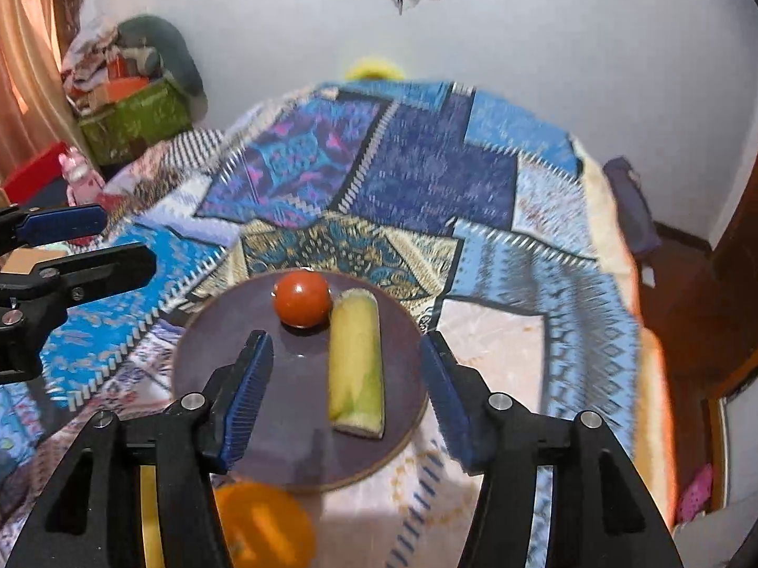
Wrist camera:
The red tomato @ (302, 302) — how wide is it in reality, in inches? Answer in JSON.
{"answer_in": 1.8}

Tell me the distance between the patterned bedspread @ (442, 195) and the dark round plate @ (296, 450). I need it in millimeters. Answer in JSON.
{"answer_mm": 328}

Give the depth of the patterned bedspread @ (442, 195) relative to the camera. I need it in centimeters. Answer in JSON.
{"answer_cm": 38.8}

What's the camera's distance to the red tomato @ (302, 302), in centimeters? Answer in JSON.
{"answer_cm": 24.8}

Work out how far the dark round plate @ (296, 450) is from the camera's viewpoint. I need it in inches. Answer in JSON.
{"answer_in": 7.4}

